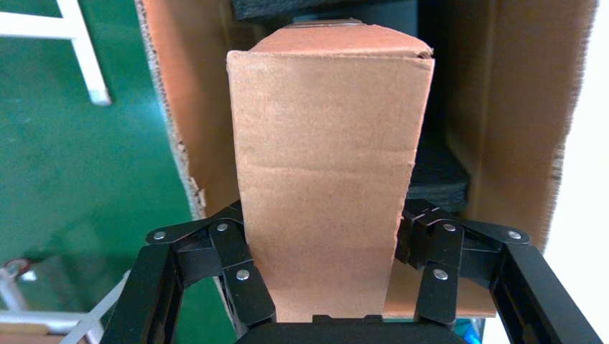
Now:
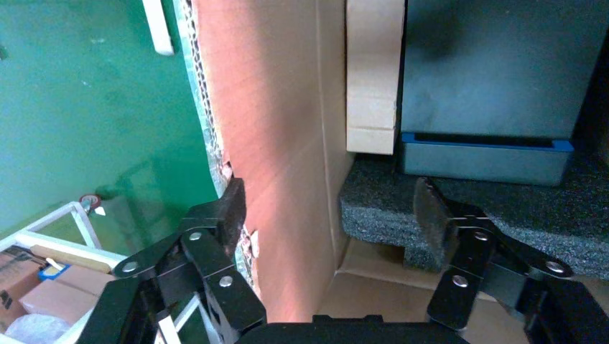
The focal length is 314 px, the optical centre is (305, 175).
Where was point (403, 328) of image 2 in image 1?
on the gripper
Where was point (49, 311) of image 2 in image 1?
out of view
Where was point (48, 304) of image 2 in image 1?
out of view
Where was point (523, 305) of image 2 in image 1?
on the gripper
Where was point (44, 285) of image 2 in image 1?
out of view
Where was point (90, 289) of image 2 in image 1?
out of view
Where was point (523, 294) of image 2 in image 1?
on the gripper
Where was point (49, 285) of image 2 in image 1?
out of view
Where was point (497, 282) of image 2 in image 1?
on the gripper
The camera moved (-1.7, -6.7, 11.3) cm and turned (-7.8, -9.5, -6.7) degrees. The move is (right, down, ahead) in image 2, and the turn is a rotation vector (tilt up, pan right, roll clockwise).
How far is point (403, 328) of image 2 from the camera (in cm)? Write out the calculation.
Match in image 1: it moves with the camera, so can't triangulate
Estimated depth ≈ 7.3 cm
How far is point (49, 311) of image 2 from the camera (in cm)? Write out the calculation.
Match in image 1: out of view, so can't triangulate
Estimated depth ≈ 98.9 cm
